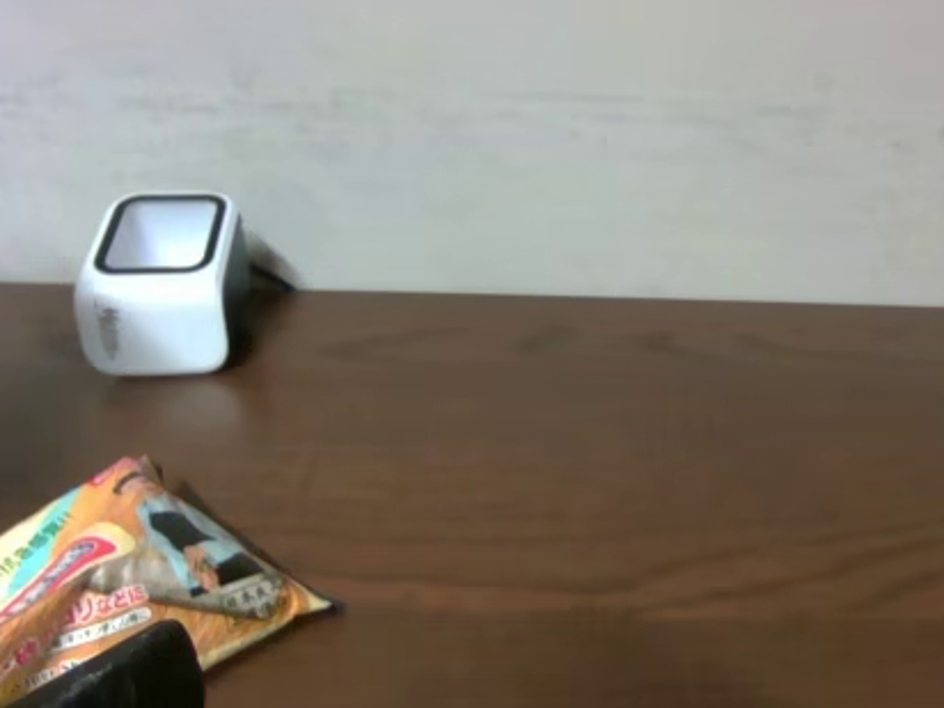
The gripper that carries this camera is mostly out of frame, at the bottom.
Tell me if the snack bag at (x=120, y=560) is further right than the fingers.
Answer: Nope.
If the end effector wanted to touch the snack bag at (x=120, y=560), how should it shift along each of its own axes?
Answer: Left: 170 millimeters, down: 98 millimeters, forward: 158 millimeters.
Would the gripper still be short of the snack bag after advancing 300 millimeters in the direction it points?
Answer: Nope.
